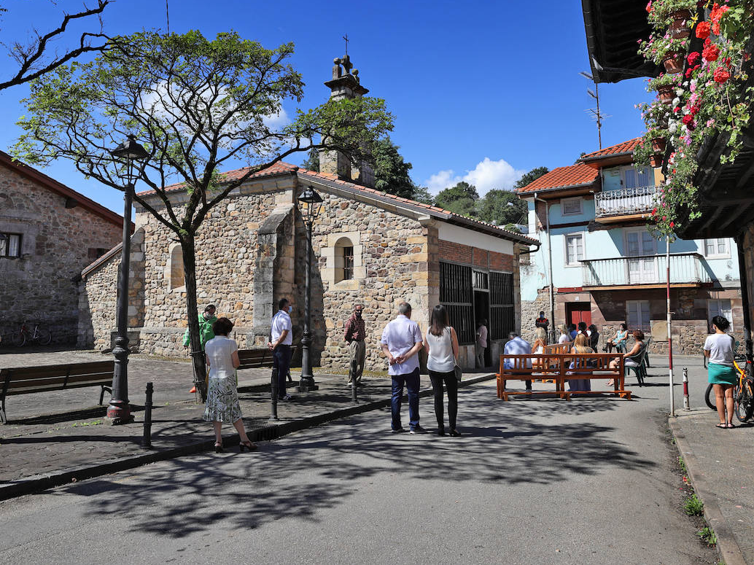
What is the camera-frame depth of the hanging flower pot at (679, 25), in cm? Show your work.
Edges: (680, 9), (680, 38)
Real span across the view ≈ 26.2 cm
Span in the image = 38 - 9 = 29 px
Focal length ≈ 600 px
Distance from the camera = focal length * real span / span in the image = 600 * 26.2 / 29 = 542.1 cm
